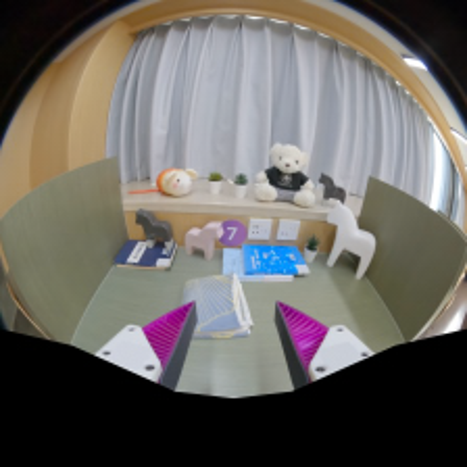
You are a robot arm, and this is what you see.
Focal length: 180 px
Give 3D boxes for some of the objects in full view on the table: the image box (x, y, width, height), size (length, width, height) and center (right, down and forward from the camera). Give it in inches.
1. folded light blue cloth: [181, 275, 71, 63], [8.3, 7.1, 1.1], [-2.1, 7.9, 19.1] in

